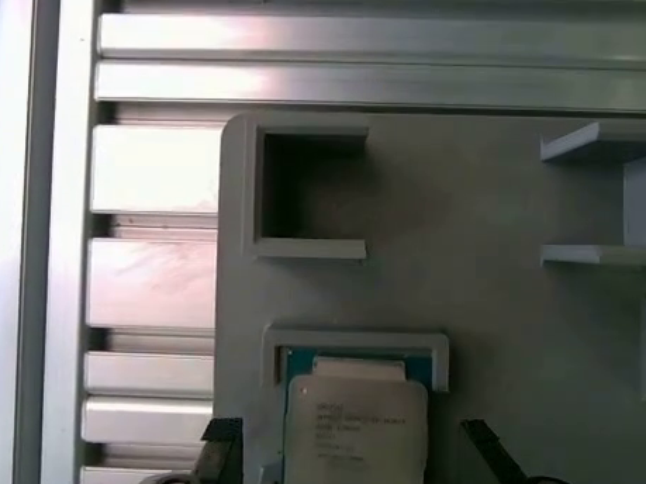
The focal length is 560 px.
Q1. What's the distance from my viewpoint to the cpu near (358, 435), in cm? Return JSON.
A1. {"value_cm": 17.1}

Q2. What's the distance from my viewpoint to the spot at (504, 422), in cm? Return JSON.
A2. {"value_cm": 18.7}

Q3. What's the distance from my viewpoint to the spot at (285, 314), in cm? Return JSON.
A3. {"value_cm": 18.7}

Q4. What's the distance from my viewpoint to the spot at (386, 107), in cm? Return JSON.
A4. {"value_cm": 19.3}

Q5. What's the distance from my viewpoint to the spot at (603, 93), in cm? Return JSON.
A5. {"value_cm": 19.2}

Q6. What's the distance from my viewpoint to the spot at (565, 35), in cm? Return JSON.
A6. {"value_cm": 19.2}

